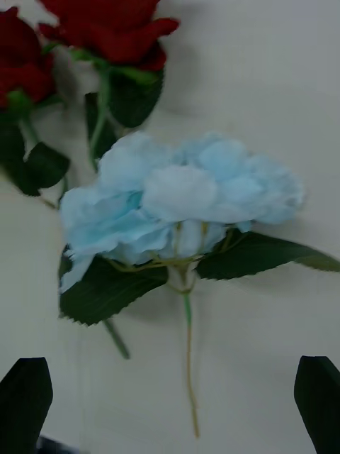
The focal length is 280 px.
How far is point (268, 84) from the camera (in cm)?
18.7
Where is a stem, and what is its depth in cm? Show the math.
Position in the image: (104, 92)
Edge pixels: (93, 165), (106, 68)
Span in pixels = √((106 - 93)² + (165 - 68)²) = 98 px
True span ≈ 6.8 cm
Depth = focal length · true span / span in pixels = 280 · 6.8 / 98 = 19.4 cm
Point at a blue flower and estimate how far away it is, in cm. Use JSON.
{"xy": [139, 199], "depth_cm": 15.9}
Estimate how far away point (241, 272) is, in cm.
15.2
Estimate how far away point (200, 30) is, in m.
0.191
